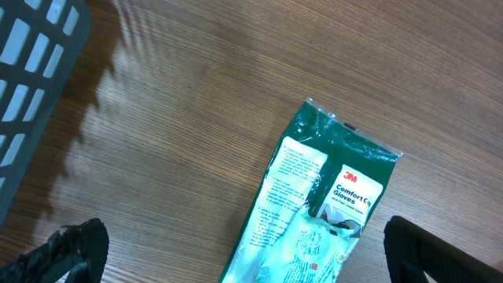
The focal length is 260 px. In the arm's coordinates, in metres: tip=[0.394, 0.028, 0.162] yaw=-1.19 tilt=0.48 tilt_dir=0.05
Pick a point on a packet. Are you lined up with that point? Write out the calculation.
Packet: at (328, 171)
Spot straight below the gripper: (223, 173)
Error right in the picture ≈ 0.111 m
Error up in the picture ≈ 0.003 m
Picture right, in the arm's axes = (cos(yaw), sin(yaw)) = (cos(-1.19), sin(-1.19)) = (0.372, -0.928)
Picture up, in the arm's axes = (-sin(yaw), cos(yaw)) = (0.928, 0.372)
Move = error right × picture right + error up × picture up = 0.111 × (0.372, -0.928) + 0.003 × (0.928, 0.372) = (0.044, -0.102) m
Goal = tip + move = (0.394, 0.028) + (0.044, -0.102) = (0.438, -0.074) m
Distance to move = √(0.044² + (-0.102)²) = 0.111 m
Lined up (within 0.02 m)? 0.111 ≥ 0.02, so no
